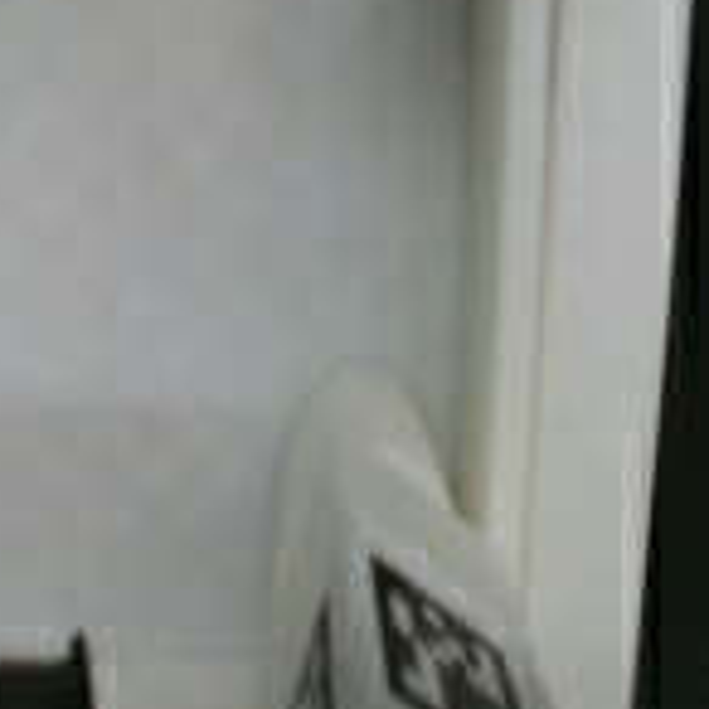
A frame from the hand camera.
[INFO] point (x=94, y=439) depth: 14.6 cm.
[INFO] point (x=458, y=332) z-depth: 14.9 cm.
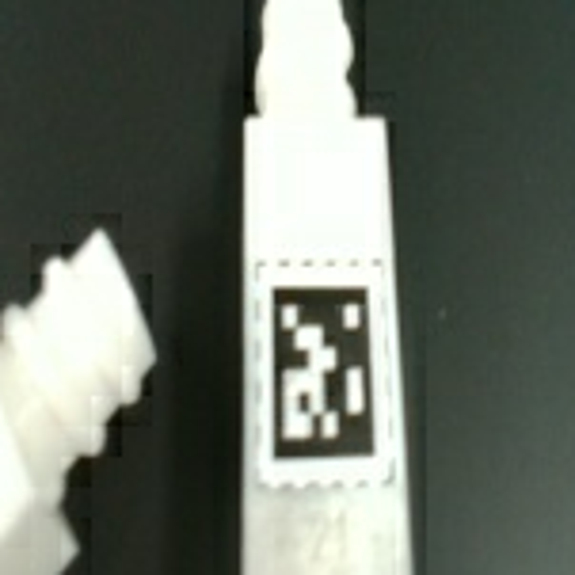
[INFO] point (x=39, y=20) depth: 16.5 cm.
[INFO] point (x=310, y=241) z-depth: 12.3 cm.
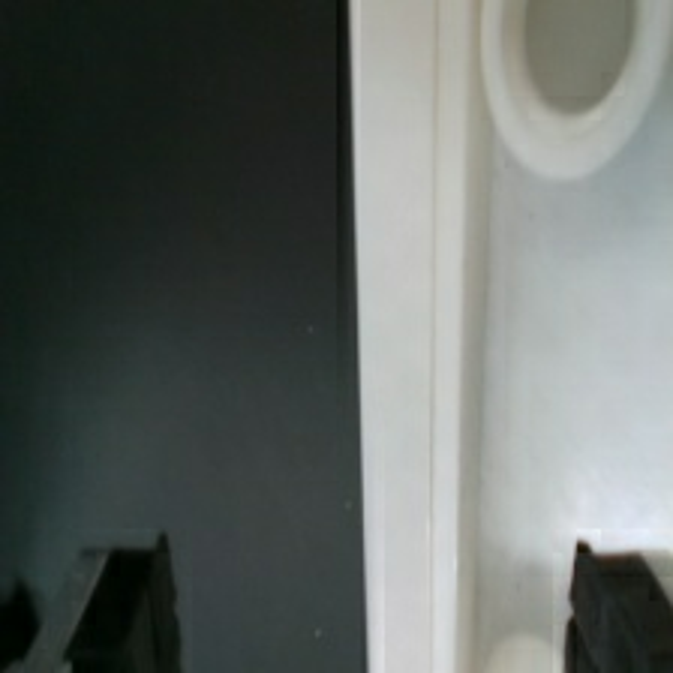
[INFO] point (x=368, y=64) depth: 12.4 cm.
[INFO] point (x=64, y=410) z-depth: 28.6 cm.
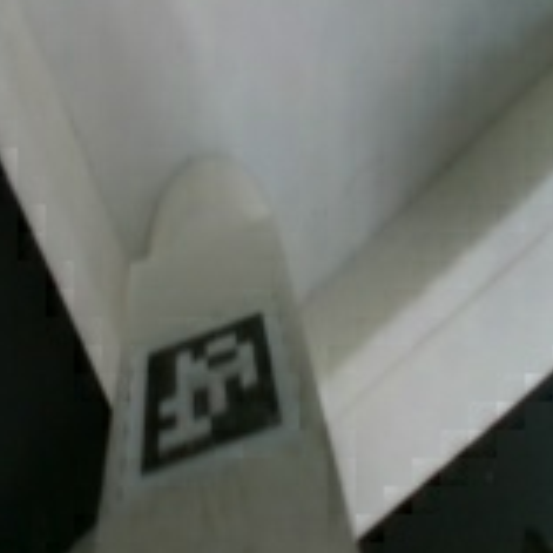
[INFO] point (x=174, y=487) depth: 7.4 cm.
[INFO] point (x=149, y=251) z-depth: 14.1 cm.
